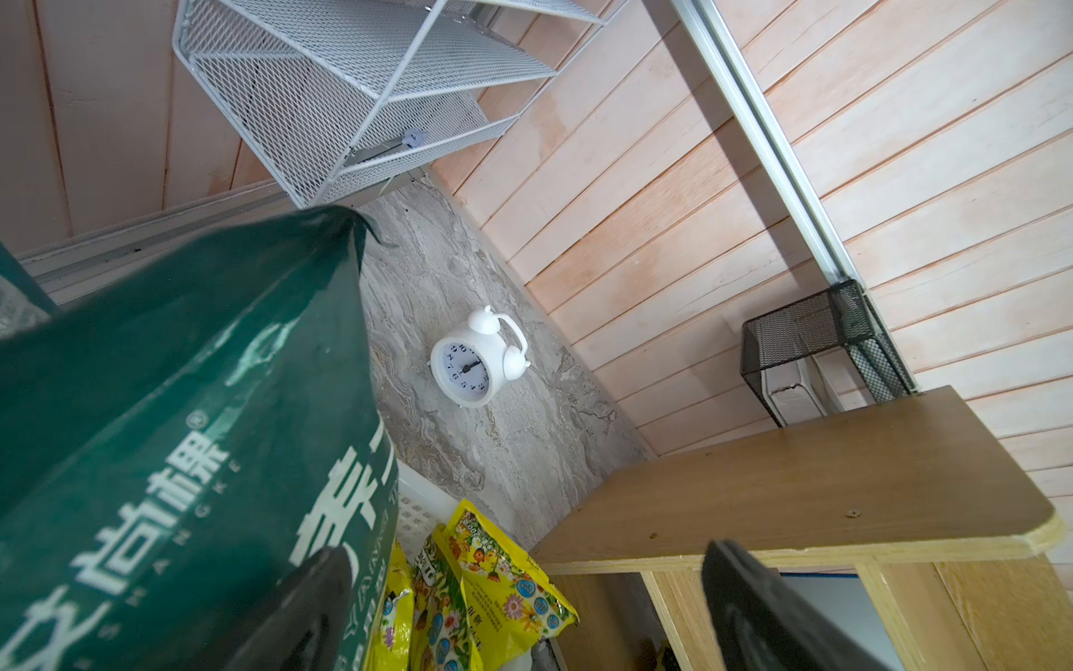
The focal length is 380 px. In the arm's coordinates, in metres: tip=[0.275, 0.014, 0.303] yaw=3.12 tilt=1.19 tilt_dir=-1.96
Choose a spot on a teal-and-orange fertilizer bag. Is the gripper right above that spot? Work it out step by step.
Teal-and-orange fertilizer bag: at (199, 453)
Where the gripper would land: (268, 586)
Offset right in the image ≈ -0.072 m
Offset up in the image ≈ 0.012 m
Image right, in the arm's axes = (cos(yaw), sin(yaw)) = (cos(3.12), sin(3.12)) = (-1.000, 0.022)
Image up, in the arm's axes = (-sin(yaw), cos(yaw)) = (-0.022, -1.000)
Move = offset right × image right + offset up × image up = -0.072 × (-1.000, 0.022) + 0.012 × (-0.022, -1.000) = (0.072, -0.014) m
Target = tip + move = (0.275, 0.014) + (0.072, -0.014) = (0.347, 0.000) m
Distance to move = √(0.072² + (-0.014)²) = 0.073 m
Lined up (within 0.02 m)? 0.073 ≥ 0.02, so no
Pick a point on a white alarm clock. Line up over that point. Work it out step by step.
White alarm clock: at (475, 362)
Where the gripper would land: (268, 586)
Offset right in the image ≈ 0.122 m
Offset up in the image ≈ 0.198 m
Image right, in the arm's axes = (cos(yaw), sin(yaw)) = (cos(3.12), sin(3.12)) = (-1.000, 0.022)
Image up, in the arm's axes = (-sin(yaw), cos(yaw)) = (-0.022, -1.000)
Move = offset right × image right + offset up × image up = 0.122 × (-1.000, 0.022) + 0.198 × (-0.022, -1.000) = (-0.126, -0.195) m
Target = tip + move = (0.275, 0.014) + (-0.126, -0.195) = (0.149, -0.181) m
Distance to move = √((-0.126)² + (-0.195)²) = 0.232 m
Lined up before moving (within 0.02 m)? 0.232 ≥ 0.02, so no
